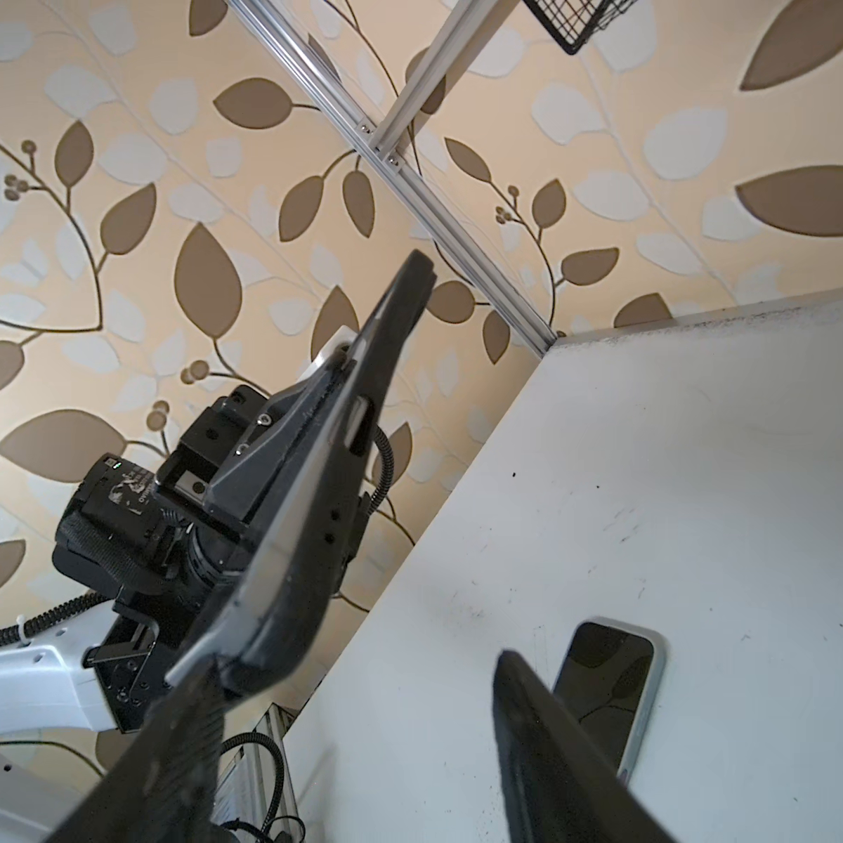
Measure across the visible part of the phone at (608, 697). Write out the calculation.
Physical size: about 7.0 cm
Opposite edges: (556, 682), (649, 710)
Apparent size = sqrt((649 - 556)^2 + (710 - 682)^2) = 97 px
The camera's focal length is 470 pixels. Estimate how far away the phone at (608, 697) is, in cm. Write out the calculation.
Distance = focal length * physical size / apparent size = 470 * 7.0 / 97 = 33.9 cm
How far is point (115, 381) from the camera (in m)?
0.67
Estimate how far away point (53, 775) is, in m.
0.66
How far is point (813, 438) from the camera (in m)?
0.37
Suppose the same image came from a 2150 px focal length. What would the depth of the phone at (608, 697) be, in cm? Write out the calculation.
Distance = focal length * physical size / apparent size = 2150 * 7.0 / 97 = 155.2 cm
